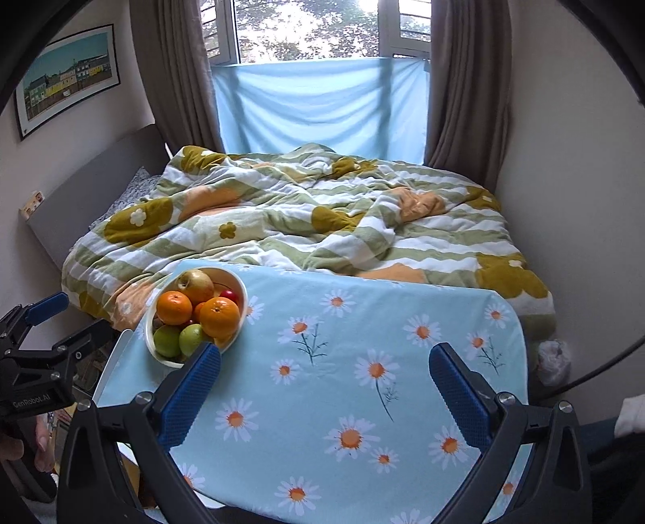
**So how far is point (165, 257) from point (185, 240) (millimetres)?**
102 mm.

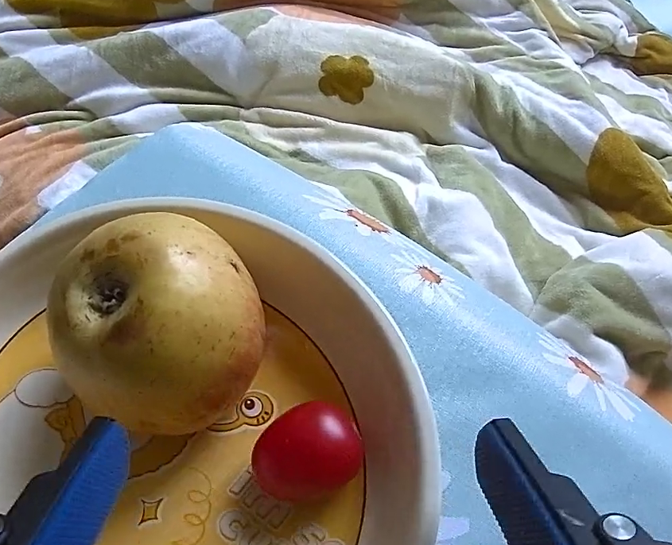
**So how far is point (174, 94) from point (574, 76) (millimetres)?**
519 mm.

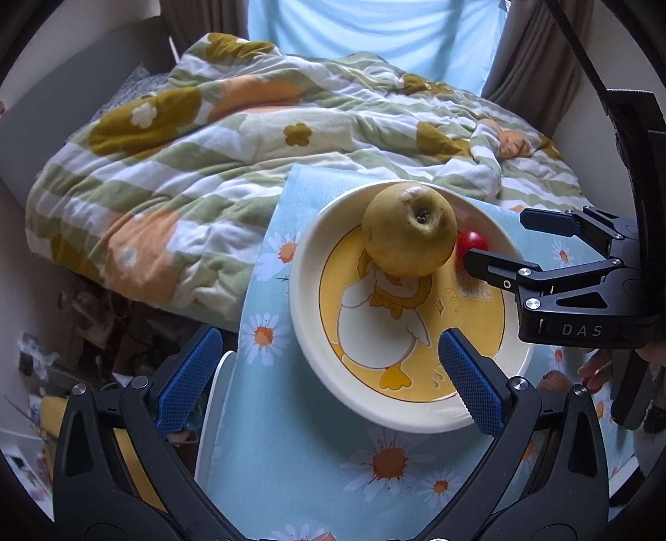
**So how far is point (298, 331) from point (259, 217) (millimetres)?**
308 mm.

